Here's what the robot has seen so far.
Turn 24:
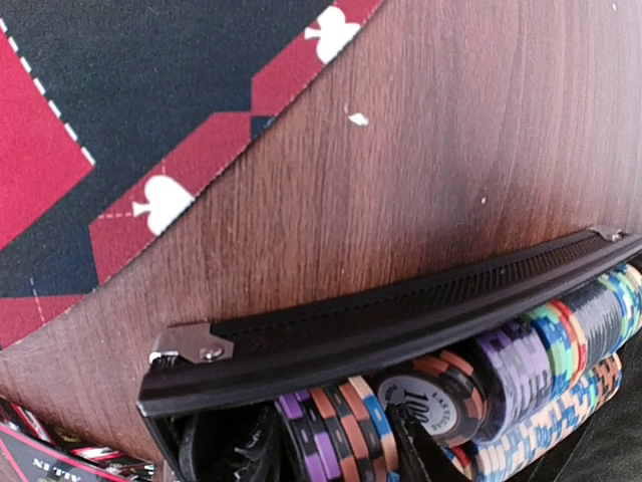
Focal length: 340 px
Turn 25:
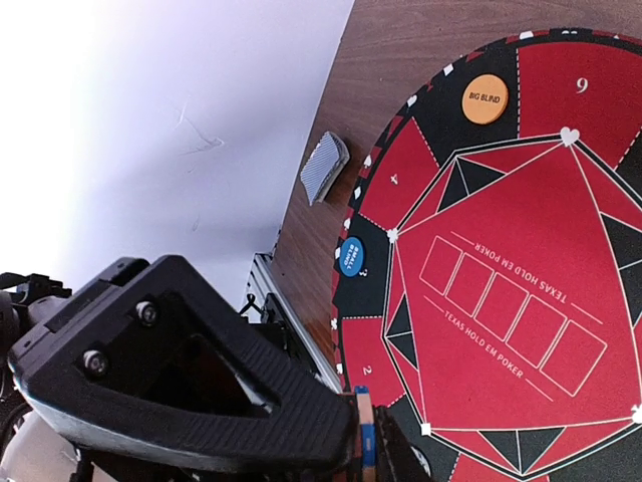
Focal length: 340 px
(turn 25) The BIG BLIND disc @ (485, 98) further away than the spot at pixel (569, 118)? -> yes
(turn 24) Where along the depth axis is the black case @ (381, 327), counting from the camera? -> 79 mm
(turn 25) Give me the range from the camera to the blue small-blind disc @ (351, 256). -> 419 mm
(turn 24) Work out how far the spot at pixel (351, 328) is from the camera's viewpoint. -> 80 mm
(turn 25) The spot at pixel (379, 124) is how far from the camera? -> 403 mm
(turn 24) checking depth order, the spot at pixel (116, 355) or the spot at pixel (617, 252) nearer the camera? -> the spot at pixel (116, 355)
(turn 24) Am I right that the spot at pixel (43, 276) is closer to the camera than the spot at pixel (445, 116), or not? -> yes
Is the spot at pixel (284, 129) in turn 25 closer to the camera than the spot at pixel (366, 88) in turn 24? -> no
